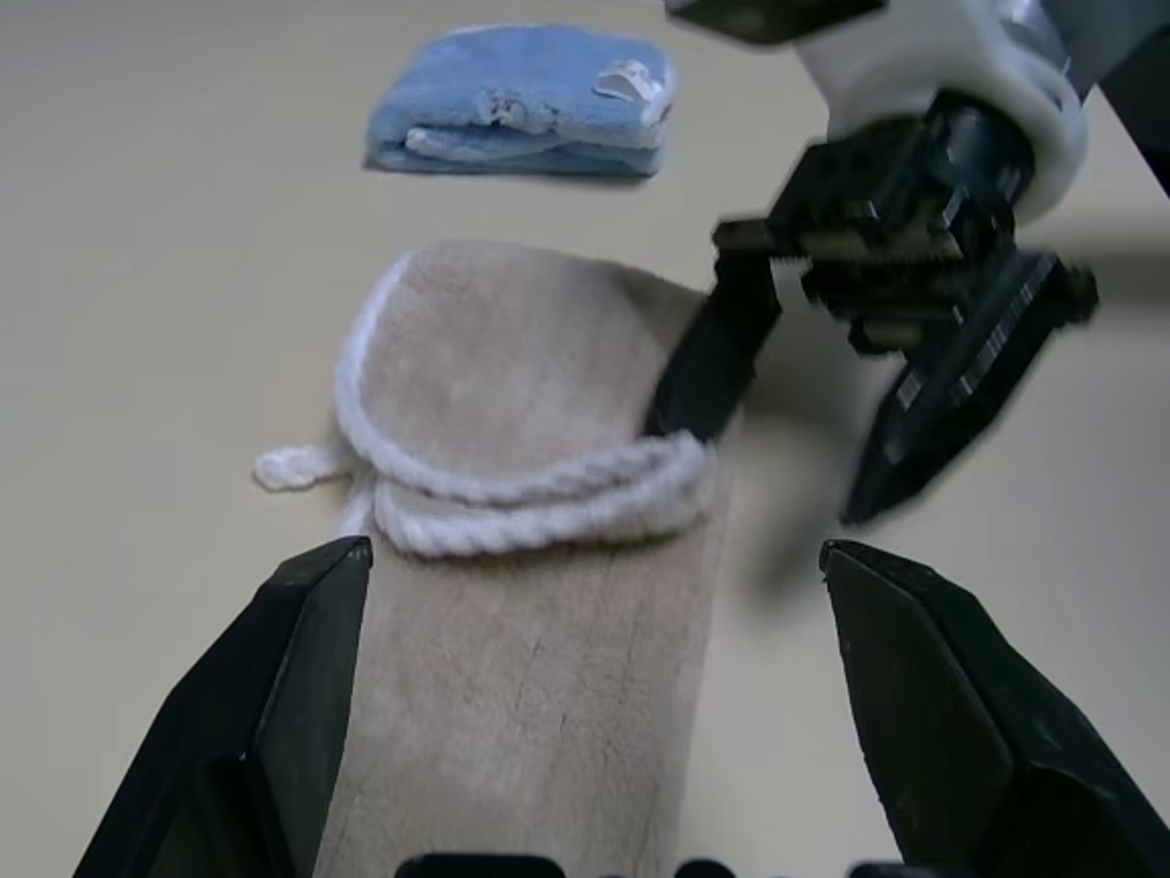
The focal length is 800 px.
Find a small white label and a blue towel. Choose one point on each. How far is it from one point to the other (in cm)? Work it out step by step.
Small white label: pixel (627, 80), depth: about 42.5 cm
Blue towel: pixel (509, 96), depth: about 42.5 cm
Gap in the image plane: about 6.3 cm
Depth gap = 42.5 - 42.5 = 0.0 cm
Total distance = sqrt(gap in the image plane^2 + depth gap^2) = sqrt(6.3^2 + 0.0^2) = 6.3 cm
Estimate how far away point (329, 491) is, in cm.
28.5
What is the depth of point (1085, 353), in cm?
32.1
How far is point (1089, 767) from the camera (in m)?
0.072
